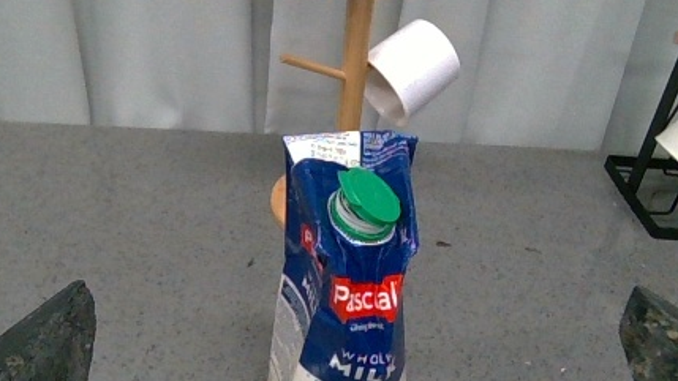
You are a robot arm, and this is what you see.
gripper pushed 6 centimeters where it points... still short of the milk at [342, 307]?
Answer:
yes
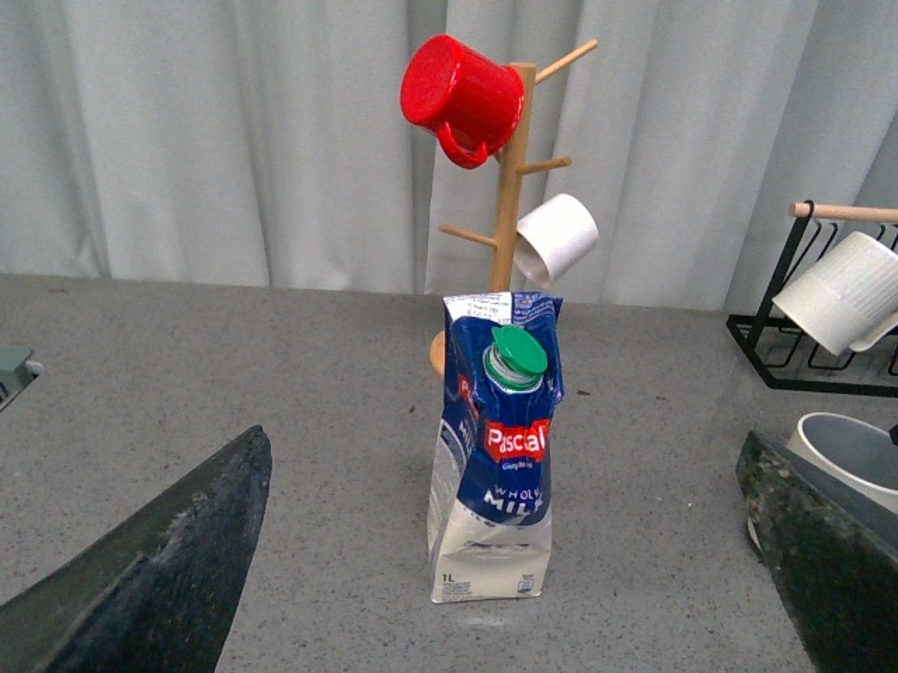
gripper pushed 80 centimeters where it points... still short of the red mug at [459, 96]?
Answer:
no
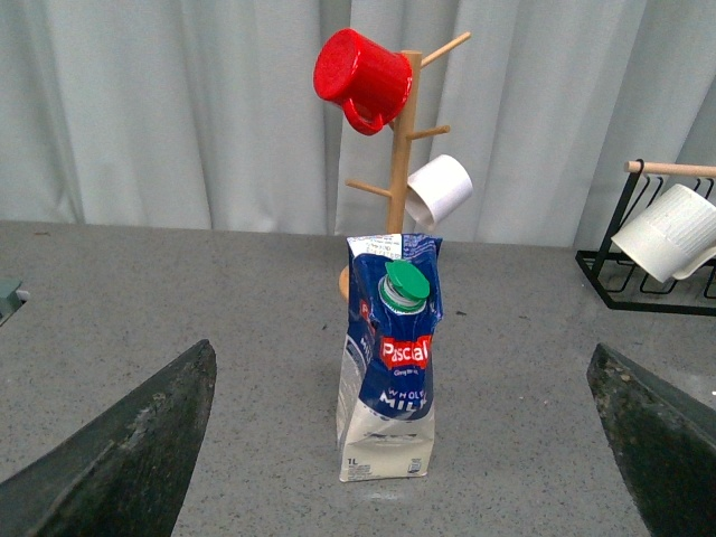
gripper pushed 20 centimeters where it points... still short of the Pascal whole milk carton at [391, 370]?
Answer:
no
